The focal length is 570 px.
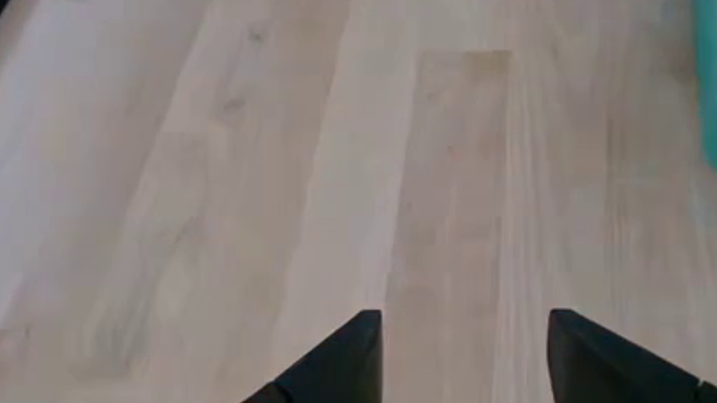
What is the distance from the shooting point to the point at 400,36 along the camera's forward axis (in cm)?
32.1

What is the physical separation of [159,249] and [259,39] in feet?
0.454

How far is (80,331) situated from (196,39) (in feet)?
0.601

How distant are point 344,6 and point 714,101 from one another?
210mm

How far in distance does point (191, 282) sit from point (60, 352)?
0.067 meters

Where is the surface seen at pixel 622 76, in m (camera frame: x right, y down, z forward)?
(0.130, -0.061, 0.271)

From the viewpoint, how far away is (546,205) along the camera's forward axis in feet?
0.812

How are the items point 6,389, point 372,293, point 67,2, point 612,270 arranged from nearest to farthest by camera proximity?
point 612,270, point 372,293, point 6,389, point 67,2

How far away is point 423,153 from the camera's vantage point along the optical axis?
27.7 centimetres

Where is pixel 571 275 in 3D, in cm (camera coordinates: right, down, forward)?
(8.9, 3.1, 22.9)

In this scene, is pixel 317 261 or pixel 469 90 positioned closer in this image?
pixel 317 261

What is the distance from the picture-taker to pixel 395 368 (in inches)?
9.00

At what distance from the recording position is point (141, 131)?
33.2cm

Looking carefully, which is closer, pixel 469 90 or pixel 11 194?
pixel 469 90

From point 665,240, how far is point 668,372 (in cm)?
17.5

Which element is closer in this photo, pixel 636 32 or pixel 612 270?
pixel 612 270

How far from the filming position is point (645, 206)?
0.773ft

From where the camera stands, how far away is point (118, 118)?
34.1 cm

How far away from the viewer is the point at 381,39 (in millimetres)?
322

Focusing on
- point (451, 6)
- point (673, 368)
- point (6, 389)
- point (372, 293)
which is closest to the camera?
point (673, 368)

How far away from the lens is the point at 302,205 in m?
0.280

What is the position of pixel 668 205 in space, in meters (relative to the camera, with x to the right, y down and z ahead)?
(0.133, 0.001, 0.233)

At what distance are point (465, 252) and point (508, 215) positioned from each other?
0.084 feet
